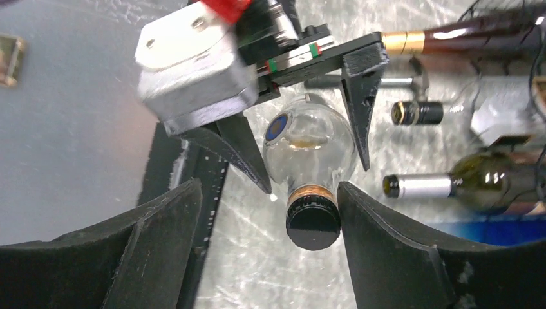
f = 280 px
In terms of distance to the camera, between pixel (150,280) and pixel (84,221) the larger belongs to pixel (84,221).
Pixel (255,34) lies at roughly 10.2 cm from the camera.
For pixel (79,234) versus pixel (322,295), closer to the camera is pixel (79,234).
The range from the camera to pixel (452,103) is 33.0 cm.
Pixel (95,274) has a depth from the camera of 6.6 cm.
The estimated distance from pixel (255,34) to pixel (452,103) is 31.4 cm.
